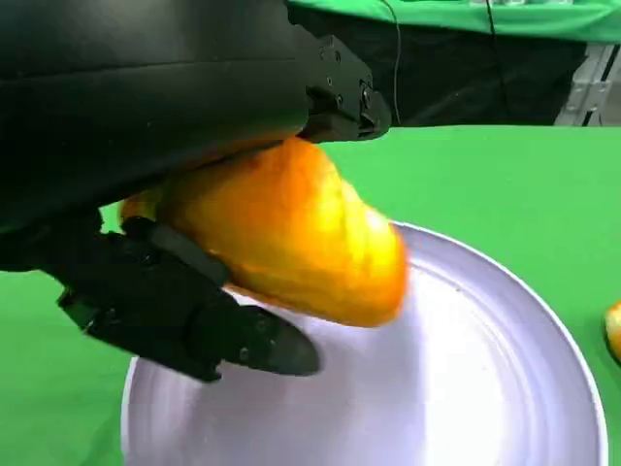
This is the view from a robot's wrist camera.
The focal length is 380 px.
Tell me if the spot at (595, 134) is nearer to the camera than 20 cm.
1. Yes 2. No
2.

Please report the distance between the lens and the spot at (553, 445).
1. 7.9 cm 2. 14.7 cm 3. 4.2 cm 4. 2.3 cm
2.

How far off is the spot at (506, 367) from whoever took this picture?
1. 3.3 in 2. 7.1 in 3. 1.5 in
2.

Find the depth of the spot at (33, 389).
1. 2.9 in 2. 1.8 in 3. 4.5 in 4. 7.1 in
4.

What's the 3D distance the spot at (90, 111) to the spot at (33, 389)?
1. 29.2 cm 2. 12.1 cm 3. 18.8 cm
3.

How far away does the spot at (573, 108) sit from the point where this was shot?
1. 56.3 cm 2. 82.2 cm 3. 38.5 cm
2.

